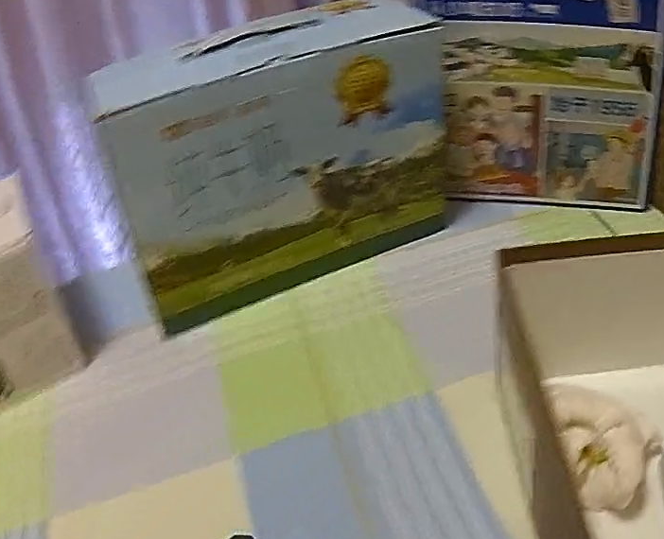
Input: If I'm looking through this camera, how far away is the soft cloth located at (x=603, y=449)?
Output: 371 mm
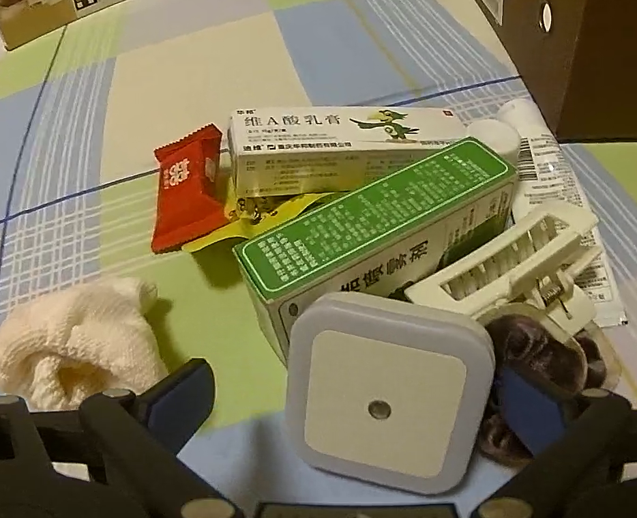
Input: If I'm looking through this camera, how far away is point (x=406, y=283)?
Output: 206 mm
